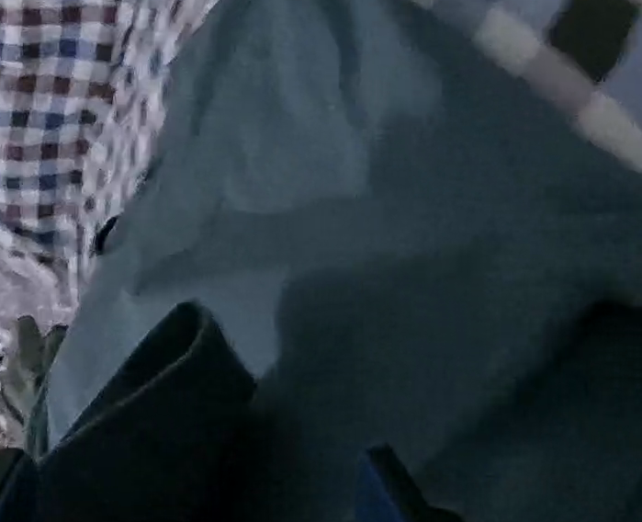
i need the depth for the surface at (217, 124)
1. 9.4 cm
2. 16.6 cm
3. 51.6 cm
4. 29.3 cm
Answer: 4
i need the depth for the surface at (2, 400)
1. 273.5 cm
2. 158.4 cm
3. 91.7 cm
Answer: 3
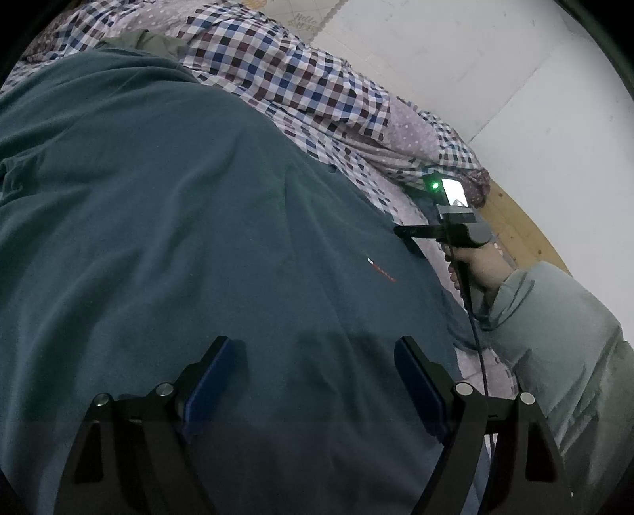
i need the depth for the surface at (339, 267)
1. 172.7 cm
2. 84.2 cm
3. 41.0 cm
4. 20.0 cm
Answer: 4
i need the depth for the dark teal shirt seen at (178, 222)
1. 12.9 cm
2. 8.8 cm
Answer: 1
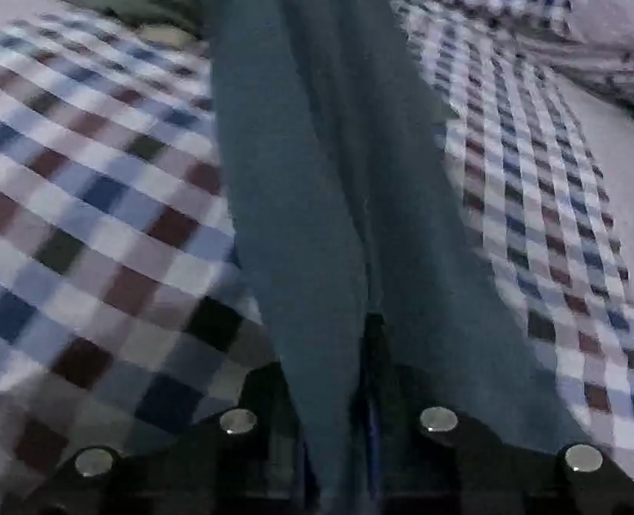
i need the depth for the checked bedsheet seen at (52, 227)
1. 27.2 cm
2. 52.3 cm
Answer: 1
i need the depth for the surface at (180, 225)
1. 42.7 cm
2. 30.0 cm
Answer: 2
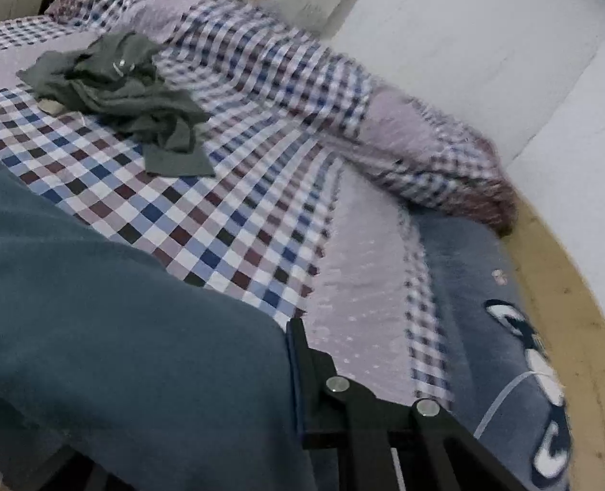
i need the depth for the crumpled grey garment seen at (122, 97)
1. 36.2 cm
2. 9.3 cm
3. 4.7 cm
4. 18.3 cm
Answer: 1
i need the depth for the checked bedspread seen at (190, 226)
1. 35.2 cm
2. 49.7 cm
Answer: 1
